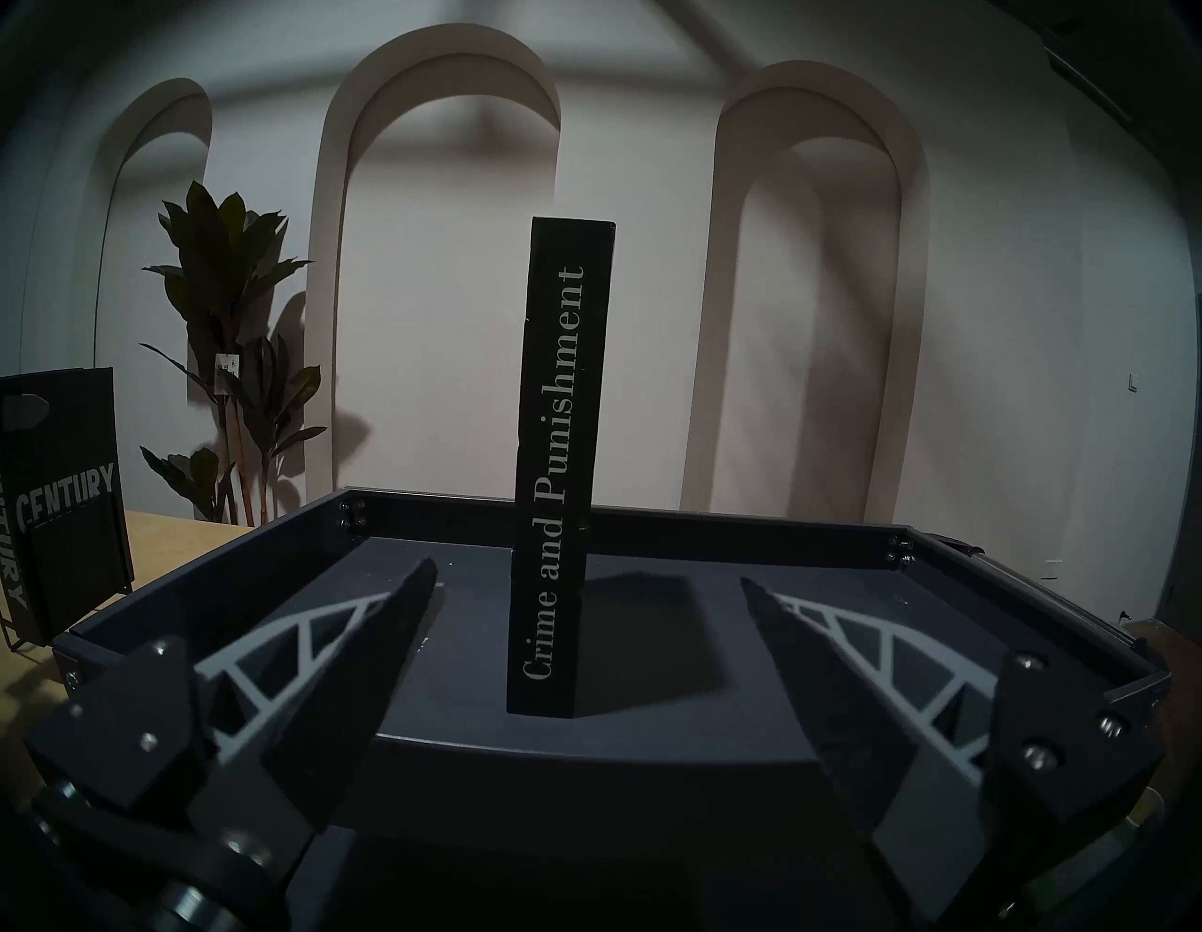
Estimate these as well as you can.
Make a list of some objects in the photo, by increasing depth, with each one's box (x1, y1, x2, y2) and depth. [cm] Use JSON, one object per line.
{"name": "black book", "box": [507, 217, 615, 717], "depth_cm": 21.3}
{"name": "green potted plant", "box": [141, 182, 324, 526], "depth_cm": 112.7}

